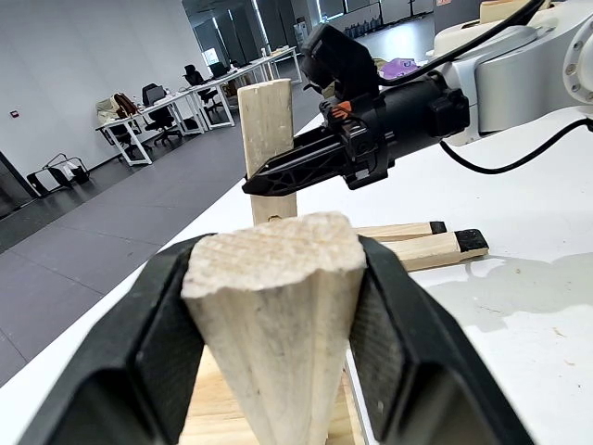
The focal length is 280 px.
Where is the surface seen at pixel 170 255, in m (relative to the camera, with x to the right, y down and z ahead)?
(-0.032, 0.005, 0.073)

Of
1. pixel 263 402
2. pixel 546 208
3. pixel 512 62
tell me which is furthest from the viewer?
pixel 546 208

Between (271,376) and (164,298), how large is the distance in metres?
0.043

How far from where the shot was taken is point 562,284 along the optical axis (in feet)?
0.810

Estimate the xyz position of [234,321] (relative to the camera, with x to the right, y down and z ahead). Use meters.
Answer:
(-0.015, 0.021, 0.068)

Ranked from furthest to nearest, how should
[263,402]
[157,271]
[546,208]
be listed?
[546,208], [263,402], [157,271]

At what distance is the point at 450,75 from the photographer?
190 millimetres

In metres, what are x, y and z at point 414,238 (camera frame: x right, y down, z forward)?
(0.141, 0.005, 0.329)

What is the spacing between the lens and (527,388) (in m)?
0.196

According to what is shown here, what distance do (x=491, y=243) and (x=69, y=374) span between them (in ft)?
1.196

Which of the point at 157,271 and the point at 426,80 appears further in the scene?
the point at 426,80

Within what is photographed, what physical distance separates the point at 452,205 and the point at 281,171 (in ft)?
0.949

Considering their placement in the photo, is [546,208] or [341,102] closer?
[341,102]

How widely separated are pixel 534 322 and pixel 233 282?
0.275m

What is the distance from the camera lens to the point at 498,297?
0.257 m

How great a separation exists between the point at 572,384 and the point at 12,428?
0.511 meters

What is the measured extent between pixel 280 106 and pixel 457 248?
0.753 ft

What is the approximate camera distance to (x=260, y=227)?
8.2cm

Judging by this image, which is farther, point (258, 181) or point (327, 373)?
point (258, 181)

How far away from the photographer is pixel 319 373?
9.0cm

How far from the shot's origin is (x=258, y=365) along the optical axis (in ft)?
0.267

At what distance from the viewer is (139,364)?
0.053m

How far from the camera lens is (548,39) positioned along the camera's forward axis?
18.3 cm
